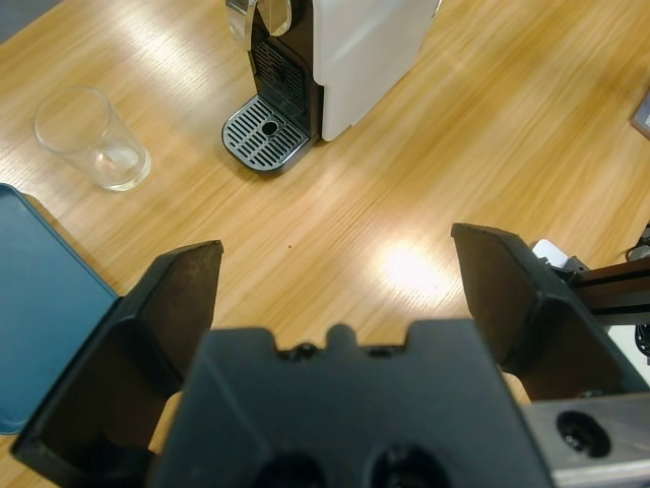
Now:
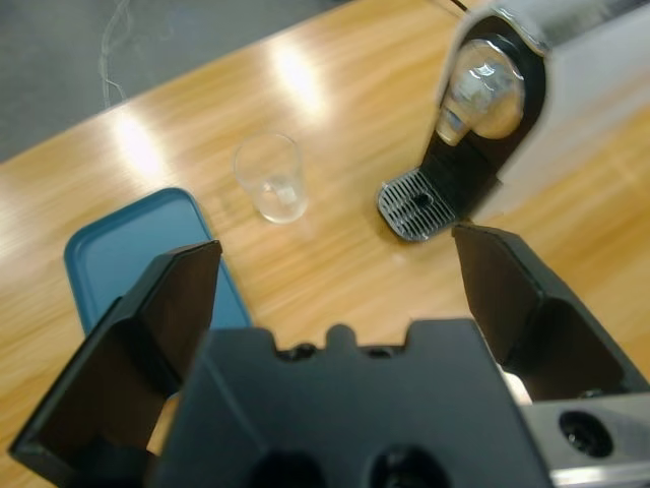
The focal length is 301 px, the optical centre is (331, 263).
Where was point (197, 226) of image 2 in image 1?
[33, 221]
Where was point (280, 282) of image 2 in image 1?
[144, 250]
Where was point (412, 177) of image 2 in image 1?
[253, 106]
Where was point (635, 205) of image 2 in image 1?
[467, 92]
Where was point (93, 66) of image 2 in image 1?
out of view
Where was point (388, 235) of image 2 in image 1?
[246, 172]
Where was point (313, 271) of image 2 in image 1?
[178, 230]
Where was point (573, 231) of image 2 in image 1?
[418, 128]
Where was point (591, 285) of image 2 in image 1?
[441, 172]
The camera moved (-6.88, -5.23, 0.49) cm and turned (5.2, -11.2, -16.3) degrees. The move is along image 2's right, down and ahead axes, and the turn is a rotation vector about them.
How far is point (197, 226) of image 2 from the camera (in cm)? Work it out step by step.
In image 1: (33, 221)
Lens distortion: too large to triangulate
Depth ≈ 38.3 cm
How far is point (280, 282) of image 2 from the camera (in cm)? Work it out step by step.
In image 1: (144, 250)
Lens distortion: small
Corrected for the turn = (144, 250) rotated by (-5.2, 11.2, 16.3) degrees = (224, 238)
Disparity in x = 224 - 280 = -56 px
Pixels from centre = 224 - 331 = -107 px
Depth = (focal length * move right - pixels from centre * move ahead) / disparity = (301 * (-6.88) - (-107) * 0.49) / (-56) = (-2070.88 - (-52.43)) / (-56) = -2018.45 / (-56) = 36.0 cm
